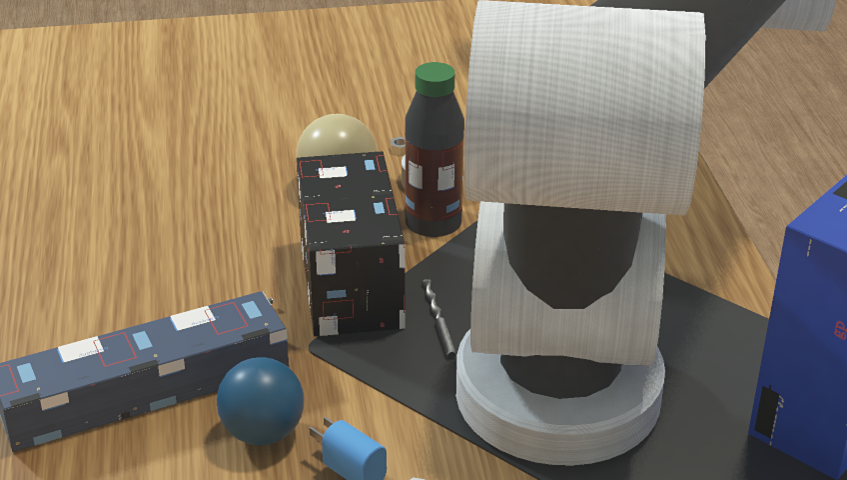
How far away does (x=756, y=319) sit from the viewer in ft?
3.454

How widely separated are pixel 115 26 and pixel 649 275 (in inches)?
29.52

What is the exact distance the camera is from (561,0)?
4.852 ft

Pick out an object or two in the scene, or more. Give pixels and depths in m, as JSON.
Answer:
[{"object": "bottle", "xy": [433, 153], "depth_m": 1.093}]

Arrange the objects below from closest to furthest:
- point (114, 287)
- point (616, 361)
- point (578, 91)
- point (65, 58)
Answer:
point (578, 91), point (616, 361), point (114, 287), point (65, 58)

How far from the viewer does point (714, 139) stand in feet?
9.940

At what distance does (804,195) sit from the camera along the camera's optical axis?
286.0 cm

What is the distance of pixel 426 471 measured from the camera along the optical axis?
0.927m

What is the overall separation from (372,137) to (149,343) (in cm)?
28.4

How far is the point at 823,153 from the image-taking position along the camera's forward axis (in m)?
2.987

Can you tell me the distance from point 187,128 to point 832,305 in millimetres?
626

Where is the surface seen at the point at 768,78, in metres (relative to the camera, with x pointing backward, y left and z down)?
(-3.243, -0.776, -0.363)

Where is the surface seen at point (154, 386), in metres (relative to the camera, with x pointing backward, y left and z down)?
(-0.961, 0.179, 0.097)

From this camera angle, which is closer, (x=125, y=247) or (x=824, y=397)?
(x=824, y=397)

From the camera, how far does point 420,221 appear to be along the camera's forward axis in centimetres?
113.3

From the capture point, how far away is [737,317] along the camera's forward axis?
3.460 feet

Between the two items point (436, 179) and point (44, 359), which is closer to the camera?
point (44, 359)

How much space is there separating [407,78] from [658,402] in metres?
0.504
